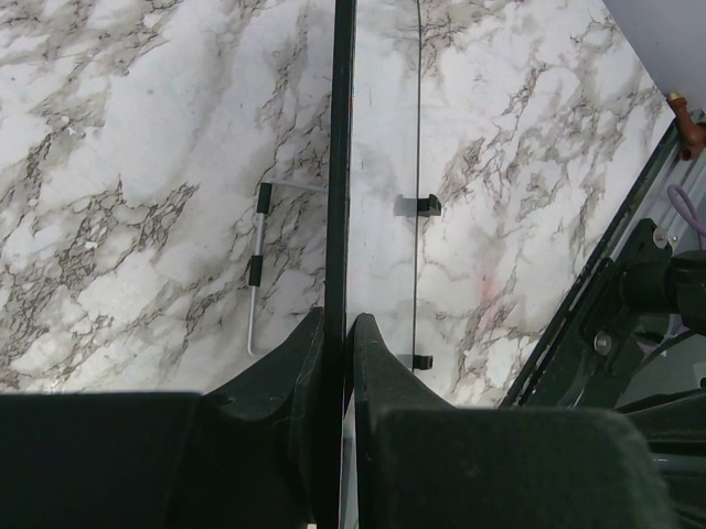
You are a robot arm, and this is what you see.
**Question:** Give the range difference of the point at (x=451, y=153) relative to the point at (x=261, y=270).
**Answer:** 8.8 cm

**Question:** Give the range difference of the point at (x=653, y=161) relative to the point at (x=202, y=295).
**Answer:** 24.3 cm

**Question:** Give the range difference of the point at (x=641, y=324) relative to the point at (x=32, y=142).
**Answer:** 24.5 cm

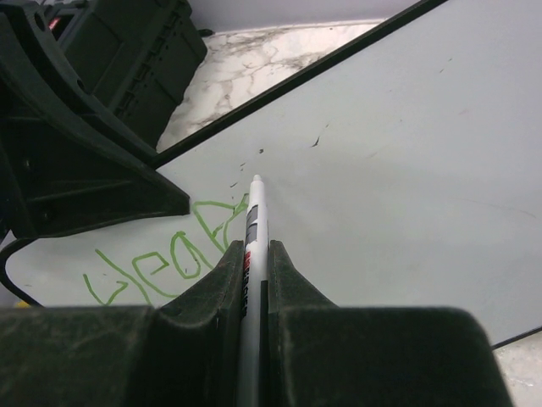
**Question:** Give the range difference of the point at (x=323, y=26) relative to the white marker pen near (x=254, y=220).
**Answer:** 42.7 cm

**Question:** Give the range difference of the point at (x=98, y=87) relative to the point at (x=454, y=329).
**Answer:** 44.2 cm

**Question:** Give the range difference of the point at (x=253, y=21) relative to the point at (x=11, y=173).
**Answer:** 48.6 cm

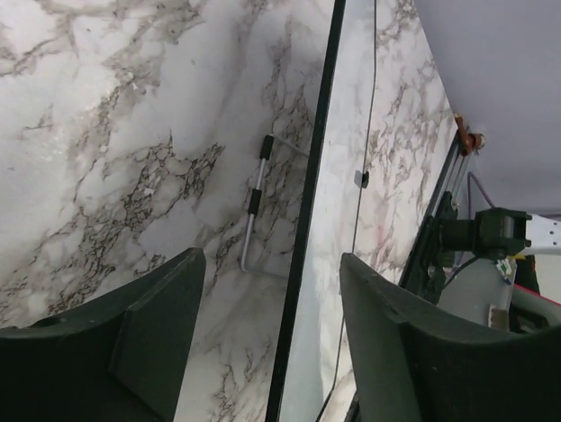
**Question:** Give the range difference of the point at (x=424, y=221) relative to the point at (x=97, y=353).
**Answer:** 60.3 cm

